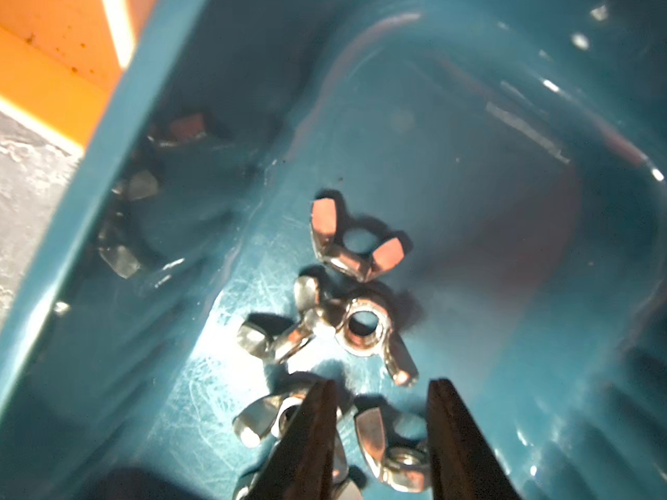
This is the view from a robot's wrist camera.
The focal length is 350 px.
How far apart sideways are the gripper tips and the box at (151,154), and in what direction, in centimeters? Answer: left: 3.9 cm
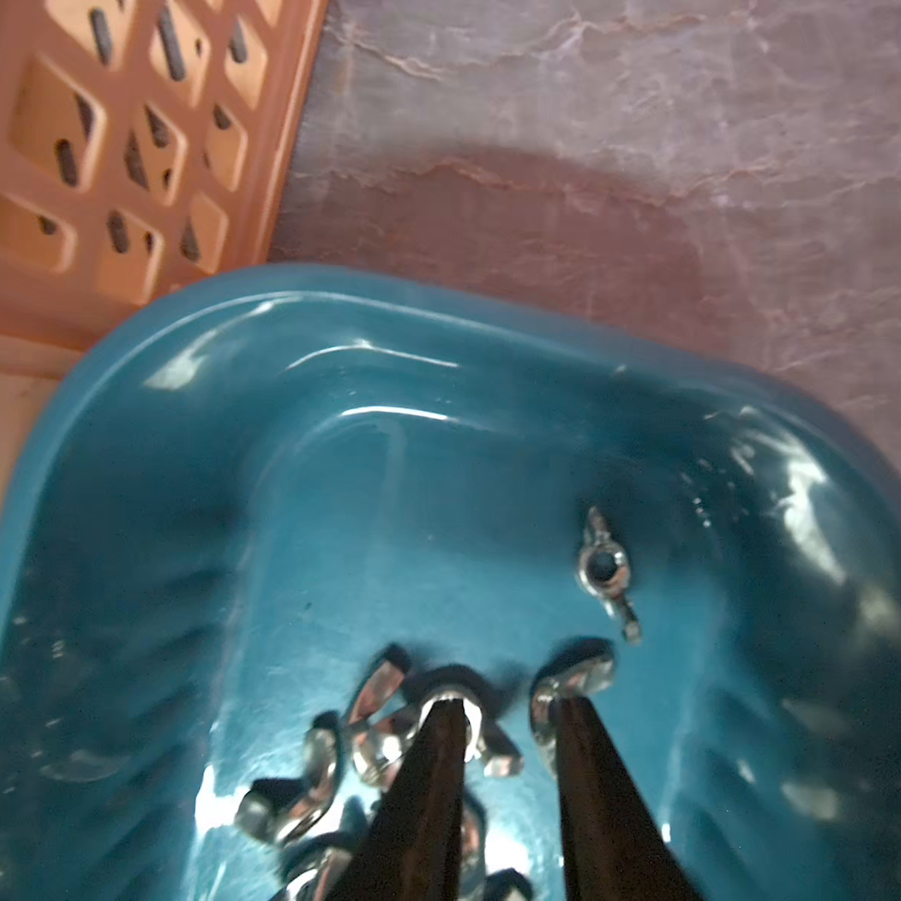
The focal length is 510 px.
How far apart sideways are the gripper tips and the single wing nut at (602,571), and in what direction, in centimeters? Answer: right: 2.7 cm
